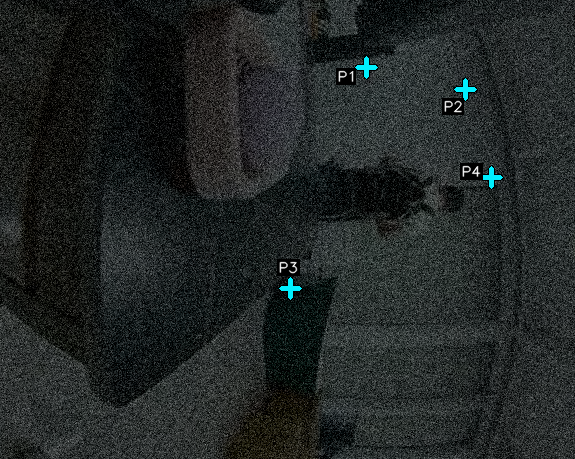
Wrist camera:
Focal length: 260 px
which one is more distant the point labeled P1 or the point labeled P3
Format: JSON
{"value": "point labeled P3"}
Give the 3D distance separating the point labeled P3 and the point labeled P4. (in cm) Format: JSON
{"value_cm": 263}
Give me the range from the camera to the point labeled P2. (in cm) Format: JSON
{"value_cm": 244}
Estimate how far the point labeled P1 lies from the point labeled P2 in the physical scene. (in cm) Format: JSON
{"value_cm": 132}
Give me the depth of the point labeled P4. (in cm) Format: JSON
{"value_cm": 251}
